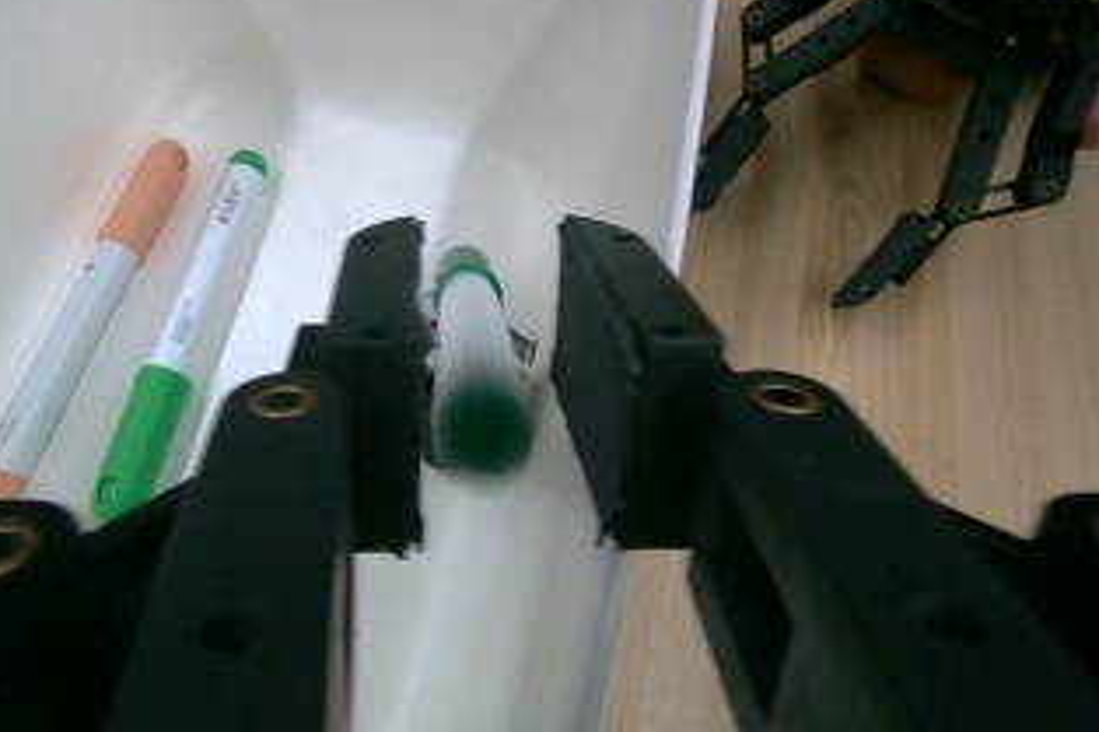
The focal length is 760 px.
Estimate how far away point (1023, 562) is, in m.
0.07
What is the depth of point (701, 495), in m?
0.08
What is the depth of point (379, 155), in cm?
28.6
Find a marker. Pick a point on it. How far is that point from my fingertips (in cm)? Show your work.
Where the fingertips would meet: at (478, 278), depth ~ 10.8 cm
Marker: at (201, 320), depth ~ 24.8 cm
Ahead = object depth - fingertip depth = 24.8 - 10.8 = 14.0 cm
Right of the fingertips ~ -8.4 cm
Down from the fingertips ~ 0.8 cm
Straight-line distance = sqrt(ahead**2 + right**2 + down**2) = sqrt(14.0**2 + (-8.4)**2 + 0.8**2) = 16.3 cm
